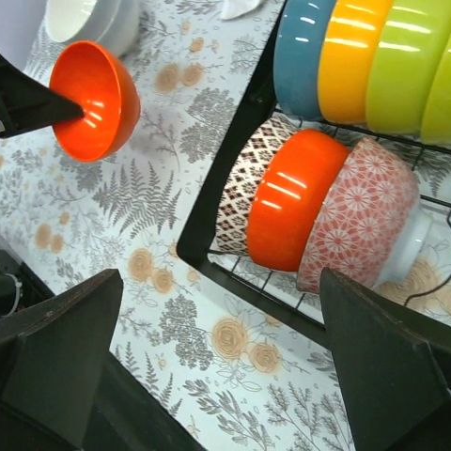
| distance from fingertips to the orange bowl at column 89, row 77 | 33 cm. |
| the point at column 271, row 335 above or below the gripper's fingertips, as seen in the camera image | Below. |
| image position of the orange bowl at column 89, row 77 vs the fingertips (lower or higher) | Higher. |
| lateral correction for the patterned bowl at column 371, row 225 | Right. |
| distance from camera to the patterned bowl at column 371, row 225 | 20 cm. |
